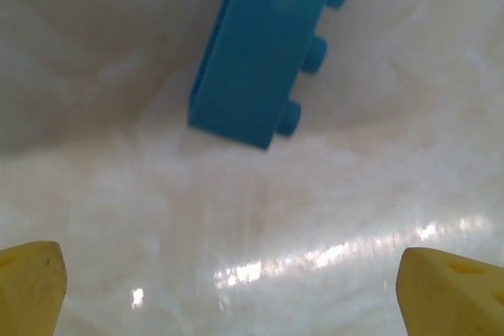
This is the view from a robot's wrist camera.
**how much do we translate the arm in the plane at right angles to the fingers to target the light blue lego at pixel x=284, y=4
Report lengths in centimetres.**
right by 1.0 centimetres and up by 5.4 centimetres

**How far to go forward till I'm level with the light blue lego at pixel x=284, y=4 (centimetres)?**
approximately 1.8 centimetres

